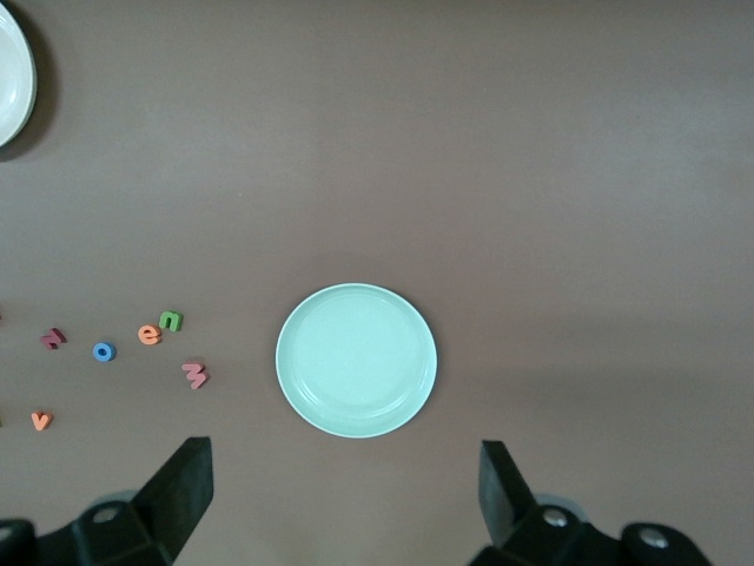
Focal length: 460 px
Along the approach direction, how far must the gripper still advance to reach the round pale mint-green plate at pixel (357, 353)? Around 40.9 cm.
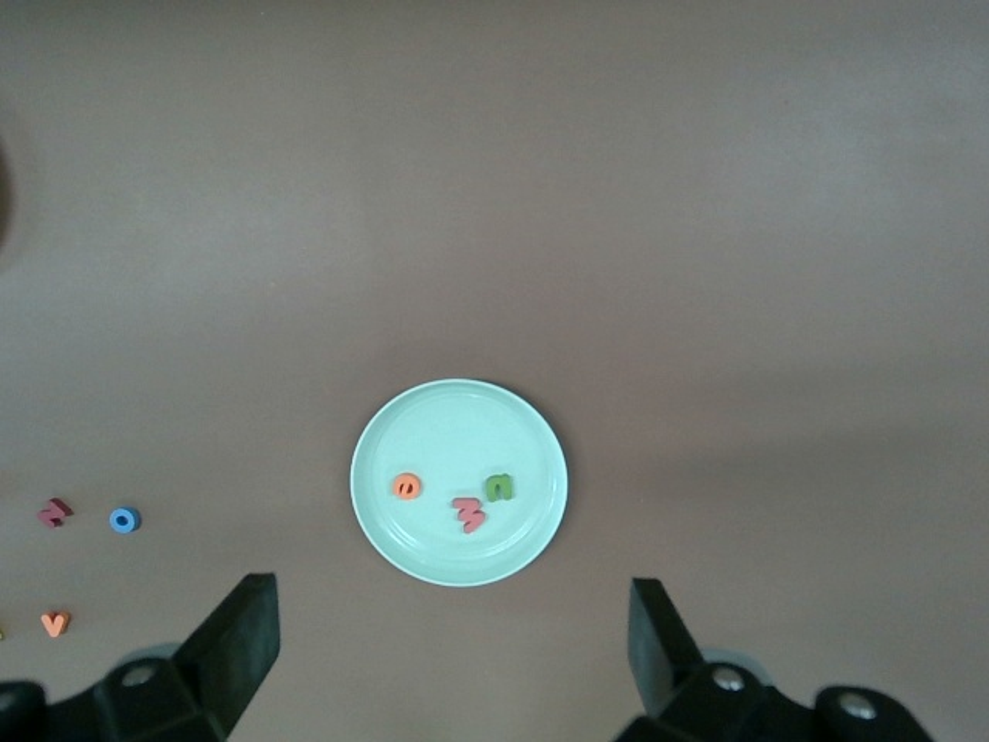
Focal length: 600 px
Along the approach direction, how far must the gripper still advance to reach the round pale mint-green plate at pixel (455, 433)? Around 39.2 cm.
